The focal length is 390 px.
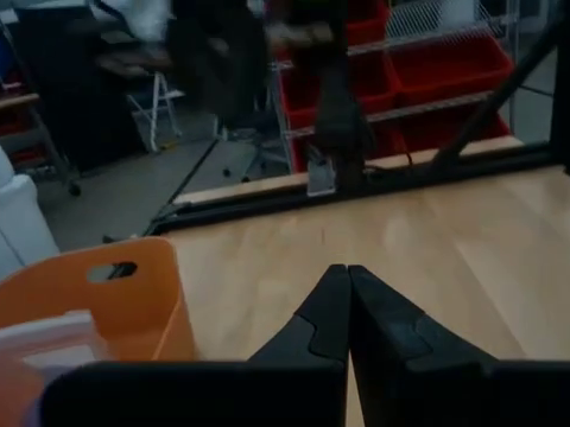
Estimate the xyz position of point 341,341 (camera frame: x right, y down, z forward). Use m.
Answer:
(0.009, 0.021, 0.062)

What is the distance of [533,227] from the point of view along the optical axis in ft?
1.57

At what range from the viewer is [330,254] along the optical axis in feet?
1.73

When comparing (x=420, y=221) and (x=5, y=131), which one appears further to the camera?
(x=5, y=131)

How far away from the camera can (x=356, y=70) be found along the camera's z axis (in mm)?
1926

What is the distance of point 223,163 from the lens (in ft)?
12.14

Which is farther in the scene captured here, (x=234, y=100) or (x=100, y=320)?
(x=100, y=320)

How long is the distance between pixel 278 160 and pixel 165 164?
1.45 metres

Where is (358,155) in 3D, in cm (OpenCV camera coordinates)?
(12.6, -9.9, 65.5)

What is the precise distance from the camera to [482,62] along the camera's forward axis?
6.216 ft

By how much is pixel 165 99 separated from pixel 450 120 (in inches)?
150.12

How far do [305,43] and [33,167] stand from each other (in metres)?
4.26

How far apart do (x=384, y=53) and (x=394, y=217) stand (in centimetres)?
153.8

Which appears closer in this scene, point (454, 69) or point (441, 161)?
point (441, 161)

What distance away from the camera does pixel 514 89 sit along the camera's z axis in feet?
1.89

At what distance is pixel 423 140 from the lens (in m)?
1.96

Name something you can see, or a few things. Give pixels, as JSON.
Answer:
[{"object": "bin", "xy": [71, 310]}]

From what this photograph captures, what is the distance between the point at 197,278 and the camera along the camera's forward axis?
553mm
